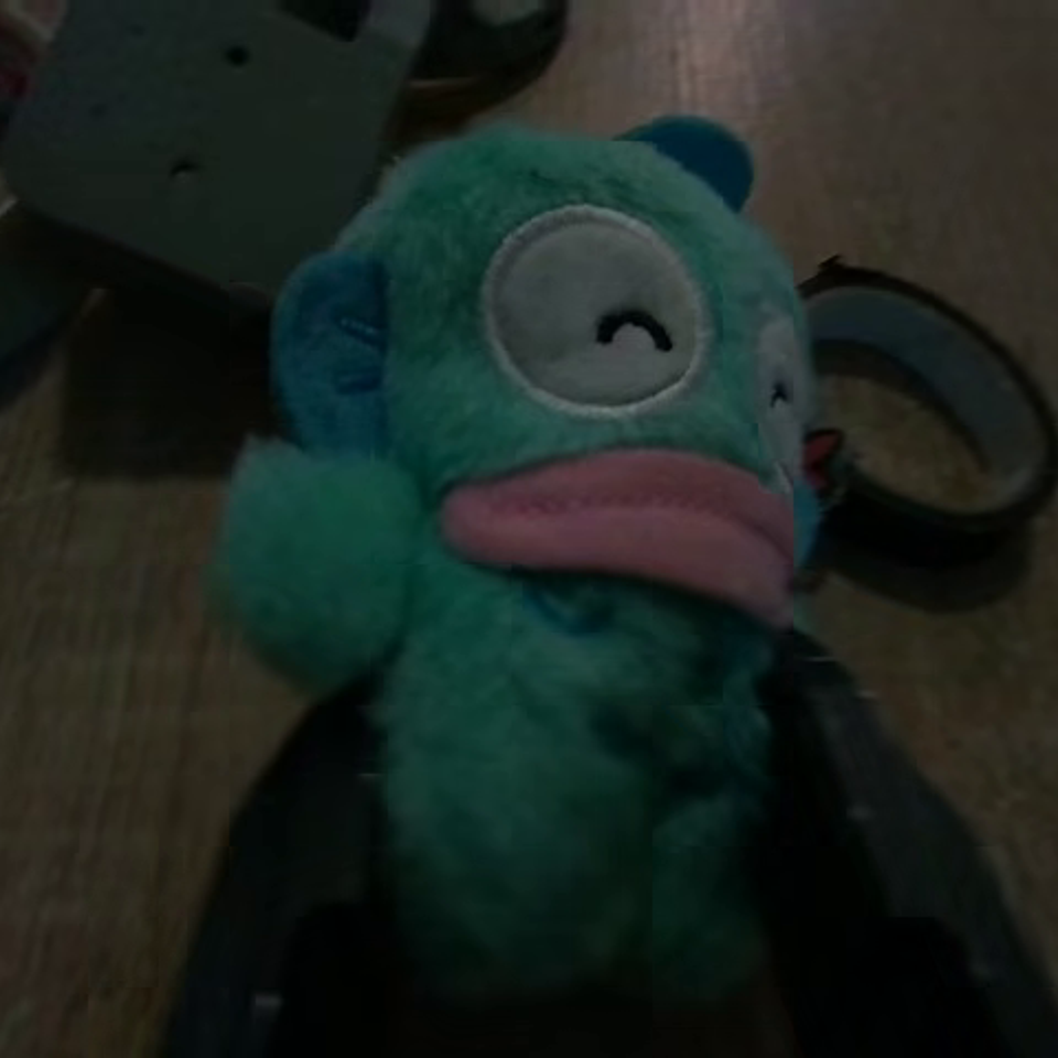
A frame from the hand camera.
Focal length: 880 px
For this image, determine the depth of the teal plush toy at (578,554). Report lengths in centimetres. The camera is 7.6 centimeters from the teal plush toy at (578,554).
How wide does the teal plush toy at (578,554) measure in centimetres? Looks like 5.4 centimeters.
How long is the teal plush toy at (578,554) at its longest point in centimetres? It's about 8.4 centimeters long.
